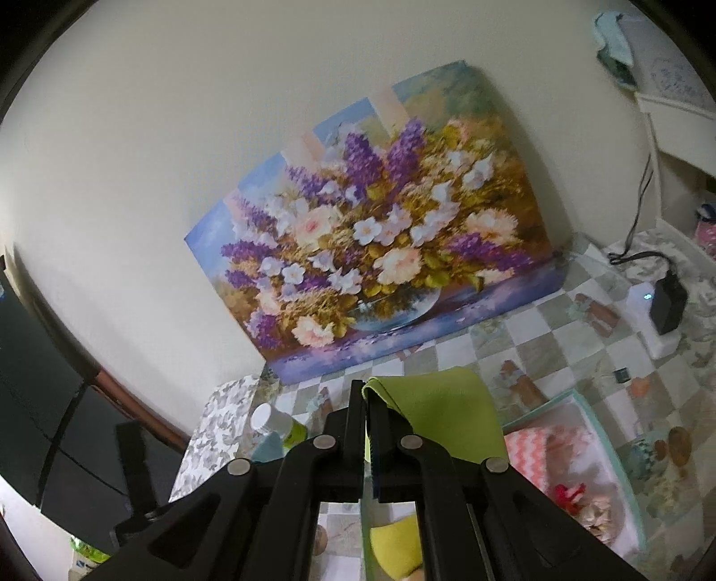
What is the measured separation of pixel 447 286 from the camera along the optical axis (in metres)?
0.427

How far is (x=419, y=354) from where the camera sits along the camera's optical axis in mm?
468

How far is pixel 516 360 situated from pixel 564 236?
0.293 metres

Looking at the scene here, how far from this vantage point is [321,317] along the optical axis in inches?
19.77

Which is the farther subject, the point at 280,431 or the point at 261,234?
the point at 261,234

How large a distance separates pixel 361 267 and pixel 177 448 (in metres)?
1.707

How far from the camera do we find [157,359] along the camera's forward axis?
841 millimetres

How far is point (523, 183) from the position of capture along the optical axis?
0.323 metres

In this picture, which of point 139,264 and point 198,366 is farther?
point 198,366

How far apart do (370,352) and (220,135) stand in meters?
0.512

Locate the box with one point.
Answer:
(626, 483)

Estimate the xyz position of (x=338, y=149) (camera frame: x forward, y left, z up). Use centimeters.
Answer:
(35.5, 3.6, 24.6)

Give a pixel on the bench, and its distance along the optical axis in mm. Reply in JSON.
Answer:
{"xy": [537, 340], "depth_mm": 349}

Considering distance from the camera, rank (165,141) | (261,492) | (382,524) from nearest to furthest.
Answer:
(261,492) → (382,524) → (165,141)

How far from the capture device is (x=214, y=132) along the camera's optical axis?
0.378 metres

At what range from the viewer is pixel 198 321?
0.673 metres

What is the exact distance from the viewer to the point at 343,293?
18.47 inches

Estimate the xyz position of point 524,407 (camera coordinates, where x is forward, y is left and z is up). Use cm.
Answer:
(29.6, -20.9, -12.0)

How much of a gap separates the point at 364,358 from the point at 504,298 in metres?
0.280

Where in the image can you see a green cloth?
[434, 411]
